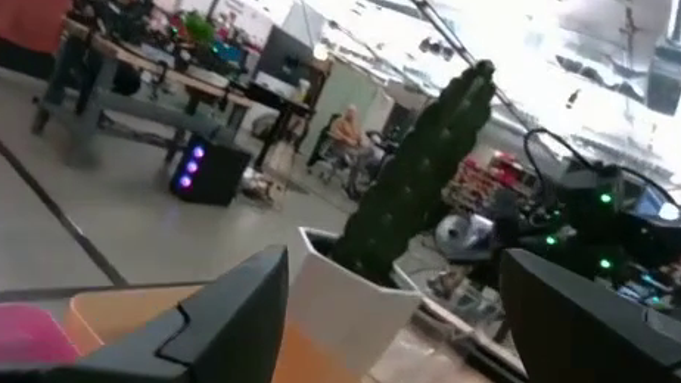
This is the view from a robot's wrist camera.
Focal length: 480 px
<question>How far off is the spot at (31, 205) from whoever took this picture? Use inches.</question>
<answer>94.8 inches</answer>
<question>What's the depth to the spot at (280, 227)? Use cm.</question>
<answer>388.1 centimeters</answer>
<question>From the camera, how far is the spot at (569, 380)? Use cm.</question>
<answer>7.7 centimeters</answer>
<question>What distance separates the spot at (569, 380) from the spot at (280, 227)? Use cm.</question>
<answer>384.8 centimeters</answer>
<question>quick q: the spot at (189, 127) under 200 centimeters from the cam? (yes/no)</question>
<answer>no</answer>
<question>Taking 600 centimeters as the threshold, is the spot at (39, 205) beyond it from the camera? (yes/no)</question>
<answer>no</answer>
